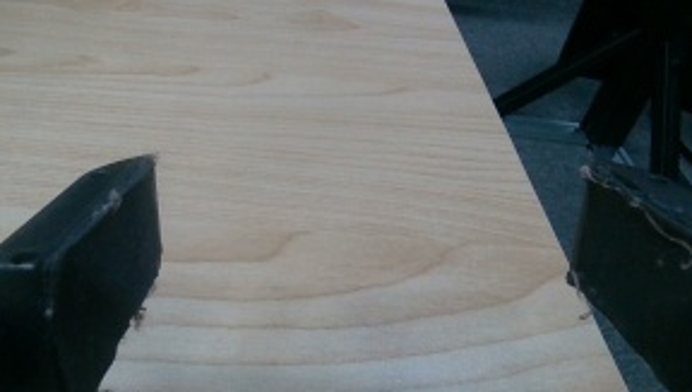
Estimate the distance between the camera and pixel (159, 388).
[A] 3.2 inches [B] 2.0 inches [C] 8.2 inches [D] 5.1 inches
-> [D] 5.1 inches
Is pixel (683, 25) nearer the camera than pixel (260, 198) is?
[A] No [B] Yes
-> [A] No
What depth would a depth sensor at the camera report for pixel (618, 297)?
[A] 1.6 inches [B] 3.5 inches [C] 7.7 inches
-> [B] 3.5 inches
Which is closer: pixel (224, 239), pixel (299, 123)?
[A] pixel (224, 239) [B] pixel (299, 123)
-> [A] pixel (224, 239)
Find the depth of pixel (186, 183).
[A] 2.4 inches [B] 12.4 inches [C] 7.2 inches [D] 4.2 inches
-> [C] 7.2 inches
Distance from pixel (683, 25) to pixel (159, 388)?
[A] 52.6 inches [B] 195.6 inches [C] 101.4 inches
-> [A] 52.6 inches
What is the Euclidean distance between pixel (224, 239) and pixel (186, 183)?
[A] 0.5 inches [B] 1.1 inches [C] 2.5 inches
-> [B] 1.1 inches
